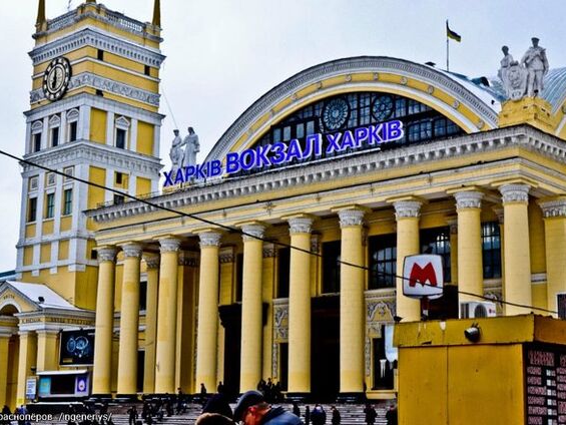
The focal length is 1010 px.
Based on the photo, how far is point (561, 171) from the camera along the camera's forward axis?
3805cm

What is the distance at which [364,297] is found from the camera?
42362mm

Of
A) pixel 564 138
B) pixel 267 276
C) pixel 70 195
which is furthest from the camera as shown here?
pixel 70 195

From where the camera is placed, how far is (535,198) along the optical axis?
126 ft

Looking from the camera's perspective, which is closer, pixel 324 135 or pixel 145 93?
pixel 324 135

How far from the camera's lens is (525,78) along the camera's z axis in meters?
37.7

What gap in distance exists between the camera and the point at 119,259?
184 ft

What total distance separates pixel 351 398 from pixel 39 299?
2359 cm

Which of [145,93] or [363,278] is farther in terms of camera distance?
[145,93]

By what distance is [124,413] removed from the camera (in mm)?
46687

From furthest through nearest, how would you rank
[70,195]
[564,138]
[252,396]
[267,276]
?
[70,195]
[267,276]
[564,138]
[252,396]

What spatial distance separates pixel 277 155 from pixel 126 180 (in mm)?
19874

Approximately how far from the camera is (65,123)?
199ft

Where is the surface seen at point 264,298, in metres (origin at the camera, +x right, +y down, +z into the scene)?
(-0.84, 4.01, 47.21)

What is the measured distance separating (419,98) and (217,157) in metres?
11.7

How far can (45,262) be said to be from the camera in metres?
60.6

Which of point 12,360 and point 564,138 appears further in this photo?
point 12,360

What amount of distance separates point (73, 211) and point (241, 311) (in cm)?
1783

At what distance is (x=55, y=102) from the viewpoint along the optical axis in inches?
2436

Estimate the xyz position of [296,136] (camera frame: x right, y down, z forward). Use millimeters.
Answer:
(599, -3483, 46512)

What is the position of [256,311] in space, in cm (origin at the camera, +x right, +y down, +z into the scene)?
(-112, 426, 4358)

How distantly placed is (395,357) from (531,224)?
16296 mm

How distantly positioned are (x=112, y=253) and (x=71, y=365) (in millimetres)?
6640
